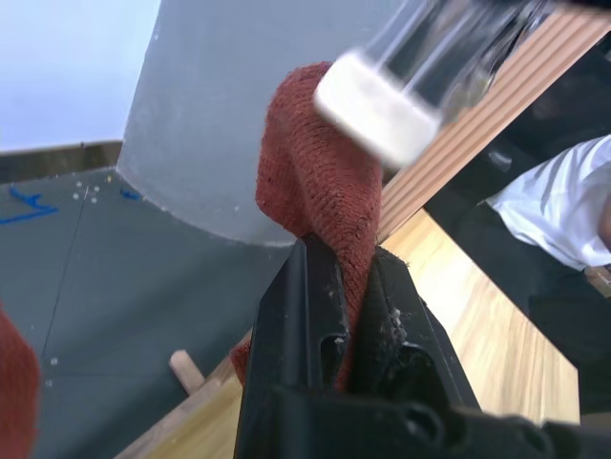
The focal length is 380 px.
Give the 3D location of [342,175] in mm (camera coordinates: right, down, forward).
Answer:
(8, -11, 78)

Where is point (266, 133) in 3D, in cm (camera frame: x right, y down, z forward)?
(-0.9, -2.3, 9.2)

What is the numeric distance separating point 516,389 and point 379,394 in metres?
0.375

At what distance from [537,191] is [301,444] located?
1252 mm

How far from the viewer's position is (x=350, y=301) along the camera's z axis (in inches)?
2.82

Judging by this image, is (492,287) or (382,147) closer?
(382,147)

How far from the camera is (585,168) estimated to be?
3.314 ft

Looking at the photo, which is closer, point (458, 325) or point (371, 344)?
point (371, 344)

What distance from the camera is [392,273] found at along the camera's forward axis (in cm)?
7.3

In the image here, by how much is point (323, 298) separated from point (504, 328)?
1.349 ft

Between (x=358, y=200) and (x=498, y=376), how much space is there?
366 millimetres

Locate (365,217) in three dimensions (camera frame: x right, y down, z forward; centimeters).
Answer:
(1.2, -0.2, 7.7)

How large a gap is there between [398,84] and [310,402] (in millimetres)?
56

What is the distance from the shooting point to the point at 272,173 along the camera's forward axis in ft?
0.290

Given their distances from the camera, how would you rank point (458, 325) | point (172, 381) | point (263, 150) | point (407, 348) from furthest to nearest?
point (172, 381), point (458, 325), point (263, 150), point (407, 348)

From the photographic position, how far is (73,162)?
3.039ft

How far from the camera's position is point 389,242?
431 mm

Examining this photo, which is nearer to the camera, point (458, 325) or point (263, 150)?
point (263, 150)

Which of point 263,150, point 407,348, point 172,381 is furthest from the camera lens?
point 172,381

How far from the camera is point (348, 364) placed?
0.229ft

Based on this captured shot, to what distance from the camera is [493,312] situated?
0.414 metres

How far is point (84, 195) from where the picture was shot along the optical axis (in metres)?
0.985

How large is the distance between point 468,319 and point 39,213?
95.9cm
